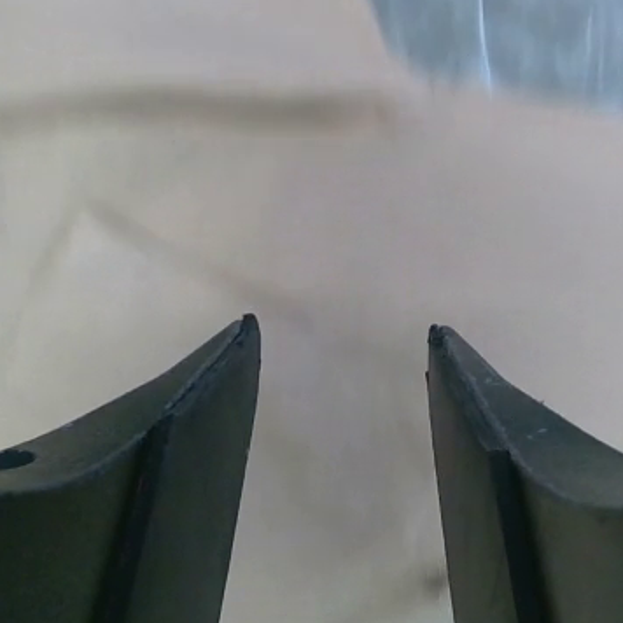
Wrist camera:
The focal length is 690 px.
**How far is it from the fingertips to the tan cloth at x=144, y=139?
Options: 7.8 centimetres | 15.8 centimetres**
15.8 centimetres

